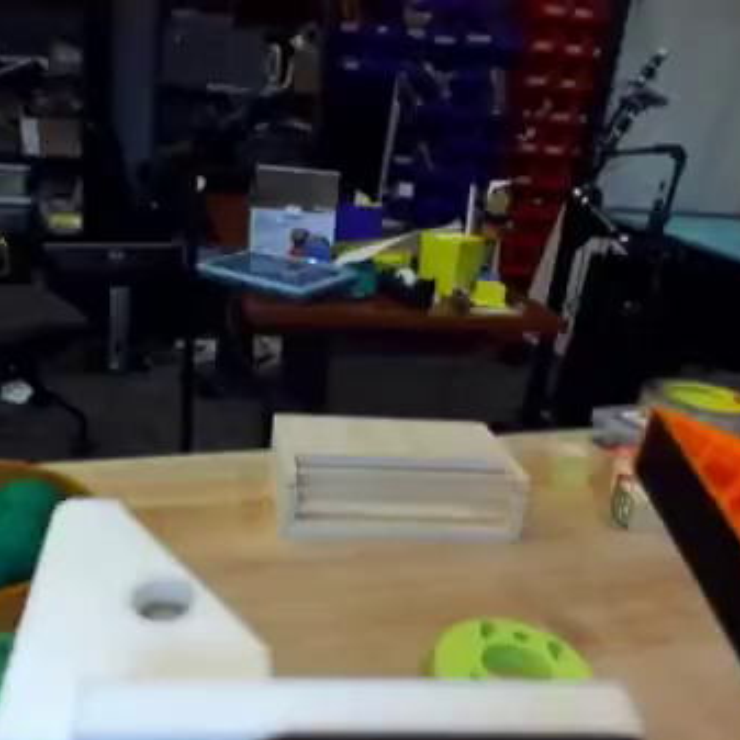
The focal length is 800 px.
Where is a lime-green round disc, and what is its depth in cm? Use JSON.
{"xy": [488, 646], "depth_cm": 46.1}
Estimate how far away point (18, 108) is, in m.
3.55
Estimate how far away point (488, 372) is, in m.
3.62
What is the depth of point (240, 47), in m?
3.48
